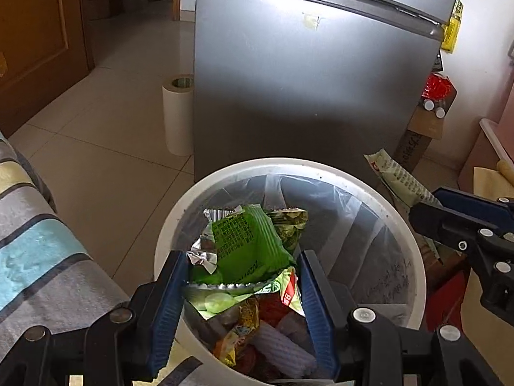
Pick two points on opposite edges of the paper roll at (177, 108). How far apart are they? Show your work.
Physical span ≈ 26.8 cm
Opposite edges: (177, 75), (177, 155)
Span in the image = 155 − 75 = 80 px
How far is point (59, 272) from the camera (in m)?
0.163
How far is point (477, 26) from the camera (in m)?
0.695
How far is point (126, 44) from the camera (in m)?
1.746
